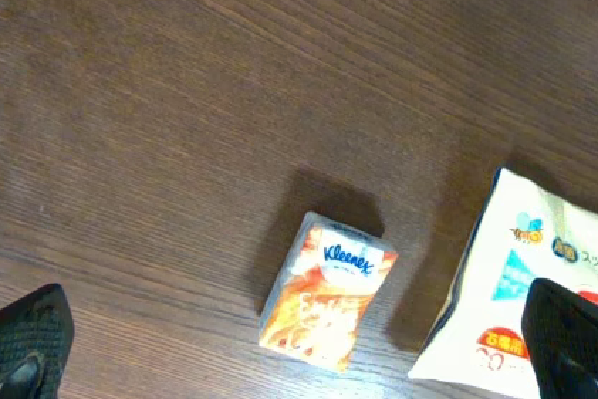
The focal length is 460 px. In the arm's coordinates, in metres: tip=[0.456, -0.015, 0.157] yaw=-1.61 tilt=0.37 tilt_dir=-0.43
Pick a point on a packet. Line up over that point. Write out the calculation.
Packet: pixel (338, 261)
Where the gripper would land: (257, 170)
Offset right in the image ≈ 0.041 m
Offset up in the image ≈ -0.043 m
Image right, in the arm's axes = (cos(yaw), sin(yaw)) = (cos(-1.61), sin(-1.61)) = (-0.039, -0.999)
Image up, in the arm's axes = (-sin(yaw), cos(yaw)) = (0.999, -0.039)
Move = offset right * image right + offset up * image up = 0.041 * (-0.039, -0.999) + (-0.043) * (0.999, -0.039) = (-0.045, -0.039) m
Goal = tip + move = (0.456, -0.015) + (-0.045, -0.039) = (0.411, -0.054) m
Distance to move = sqrt((-0.045)^2 + (-0.039)^2) = 0.060 m
Lined up before moving (within 0.02 m)? 0.060 >= 0.02, so no
